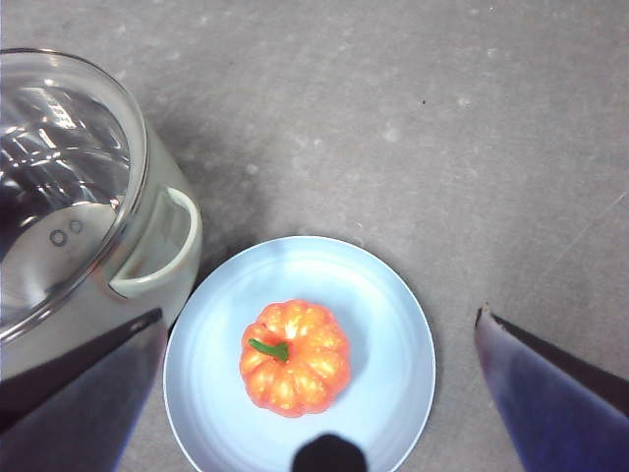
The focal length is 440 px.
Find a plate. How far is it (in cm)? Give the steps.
Pixel: (378, 296)
Opposite edges: (299, 236), (299, 448)
Size in pixels = 448 - 236 = 212 px
True size ≈ 16.3 cm
Depth = focal length * true size / size in pixels = 440 * 16.3 / 212 = 33.8 cm
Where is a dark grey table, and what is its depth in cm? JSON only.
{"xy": [413, 118], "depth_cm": 46.3}
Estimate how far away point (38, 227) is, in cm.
40.8
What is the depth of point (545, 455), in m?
0.10
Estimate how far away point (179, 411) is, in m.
0.32
